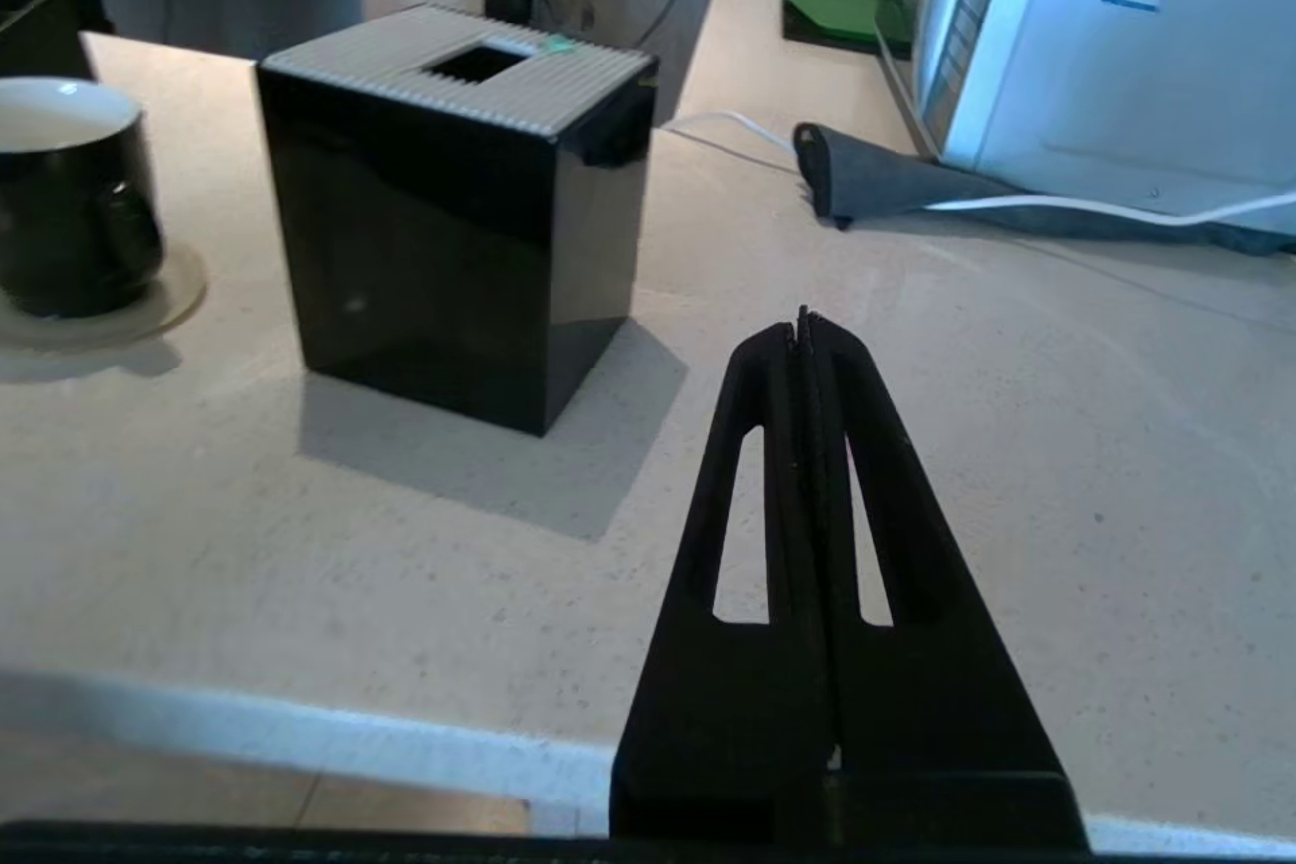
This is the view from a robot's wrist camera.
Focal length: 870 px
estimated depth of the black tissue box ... 353 millimetres
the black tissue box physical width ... 169 millimetres
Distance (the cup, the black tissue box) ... 199 millimetres
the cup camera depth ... 379 millimetres
